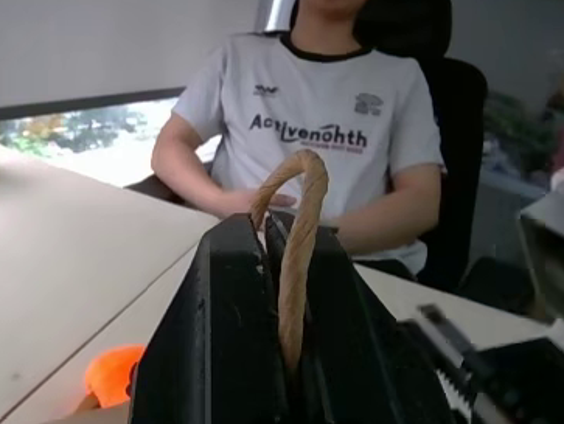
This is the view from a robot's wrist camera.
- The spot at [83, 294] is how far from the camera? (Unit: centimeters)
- Roughly 48.3 cm
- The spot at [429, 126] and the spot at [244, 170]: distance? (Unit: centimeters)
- Roughly 33.2 cm
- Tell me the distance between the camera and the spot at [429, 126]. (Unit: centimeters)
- Roughly 110.7 cm
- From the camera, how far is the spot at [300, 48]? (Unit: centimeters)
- Roughly 115.3 cm
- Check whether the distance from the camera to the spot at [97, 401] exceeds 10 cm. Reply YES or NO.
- YES
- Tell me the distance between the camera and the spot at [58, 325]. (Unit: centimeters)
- Roughly 43.3 cm
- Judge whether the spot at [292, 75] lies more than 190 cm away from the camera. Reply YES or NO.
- NO
